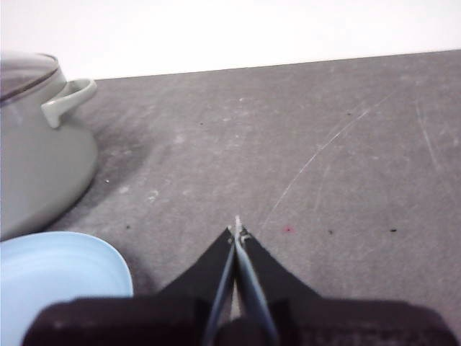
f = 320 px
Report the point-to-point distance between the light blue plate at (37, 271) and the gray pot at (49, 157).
103 millimetres
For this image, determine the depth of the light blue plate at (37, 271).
282 millimetres
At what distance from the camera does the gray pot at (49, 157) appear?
308 millimetres
